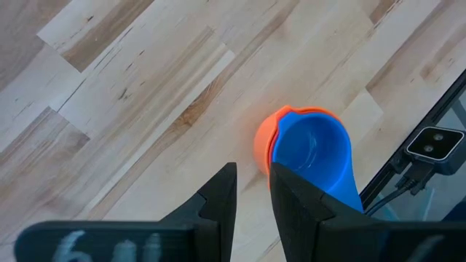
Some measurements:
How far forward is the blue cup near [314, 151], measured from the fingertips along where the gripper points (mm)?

Approximately 131 millimeters.

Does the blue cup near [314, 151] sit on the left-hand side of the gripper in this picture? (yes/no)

No.

